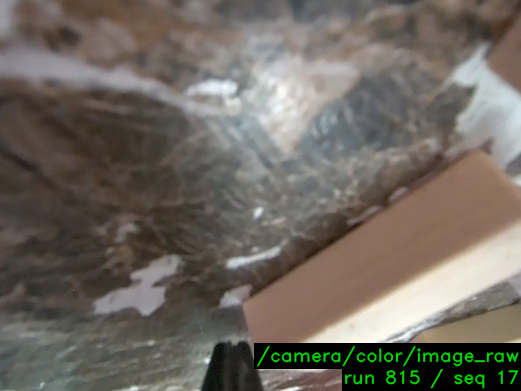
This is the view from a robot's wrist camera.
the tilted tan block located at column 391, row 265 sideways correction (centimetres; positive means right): 3.0
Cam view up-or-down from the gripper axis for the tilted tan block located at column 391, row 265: up
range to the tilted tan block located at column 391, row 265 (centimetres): 6.6
